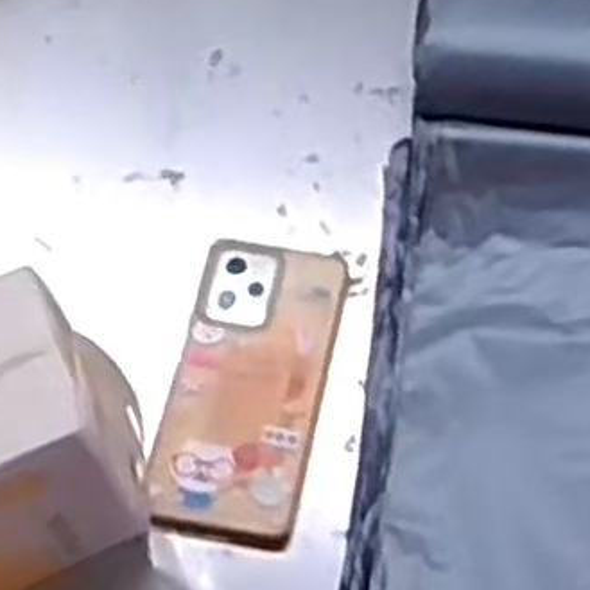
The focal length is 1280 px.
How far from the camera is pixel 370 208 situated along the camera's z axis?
734 mm

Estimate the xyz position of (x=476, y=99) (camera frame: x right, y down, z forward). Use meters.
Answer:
(0.099, -0.106, 0.706)

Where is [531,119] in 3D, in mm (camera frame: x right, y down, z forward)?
(129, -95, 705)

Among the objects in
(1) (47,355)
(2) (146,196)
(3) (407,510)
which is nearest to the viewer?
(1) (47,355)

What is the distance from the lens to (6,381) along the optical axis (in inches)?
21.58

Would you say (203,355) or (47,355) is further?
(203,355)

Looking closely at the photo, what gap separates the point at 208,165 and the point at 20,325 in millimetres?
226

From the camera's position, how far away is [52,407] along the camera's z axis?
0.543 meters

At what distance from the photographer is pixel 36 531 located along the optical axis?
23.08 inches

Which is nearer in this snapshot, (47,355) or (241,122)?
(47,355)

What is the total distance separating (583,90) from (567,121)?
0.060ft

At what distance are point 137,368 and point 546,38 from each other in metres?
0.282

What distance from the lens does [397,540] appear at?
2.028ft

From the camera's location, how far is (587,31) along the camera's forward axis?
703 mm

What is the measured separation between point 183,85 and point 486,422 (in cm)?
28.5

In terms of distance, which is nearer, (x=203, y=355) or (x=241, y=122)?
(x=203, y=355)

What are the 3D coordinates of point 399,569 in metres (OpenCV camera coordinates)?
(0.050, 0.133, 0.611)

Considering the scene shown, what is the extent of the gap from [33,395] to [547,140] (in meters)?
0.321

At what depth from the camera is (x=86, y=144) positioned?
773mm

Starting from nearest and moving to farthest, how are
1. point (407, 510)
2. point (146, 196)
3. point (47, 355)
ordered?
point (47, 355) < point (407, 510) < point (146, 196)

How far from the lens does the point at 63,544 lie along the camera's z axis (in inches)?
23.93

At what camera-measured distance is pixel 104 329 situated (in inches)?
27.60
